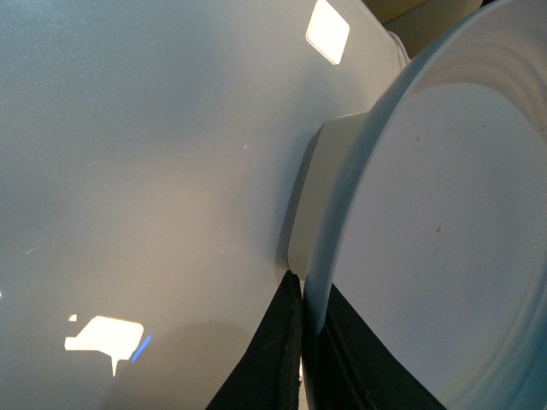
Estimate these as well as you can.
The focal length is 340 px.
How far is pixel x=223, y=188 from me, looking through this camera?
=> 0.408 metres.
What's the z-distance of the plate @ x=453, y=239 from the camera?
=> 0.149 metres.
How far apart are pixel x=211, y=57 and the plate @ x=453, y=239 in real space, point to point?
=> 0.360 metres.
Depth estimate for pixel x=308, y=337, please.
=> 0.084 metres.
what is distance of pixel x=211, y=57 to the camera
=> 0.409 metres.
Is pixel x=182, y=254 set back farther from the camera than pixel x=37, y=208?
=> Yes.
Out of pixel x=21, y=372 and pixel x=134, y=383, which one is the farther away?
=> Pixel x=134, y=383.
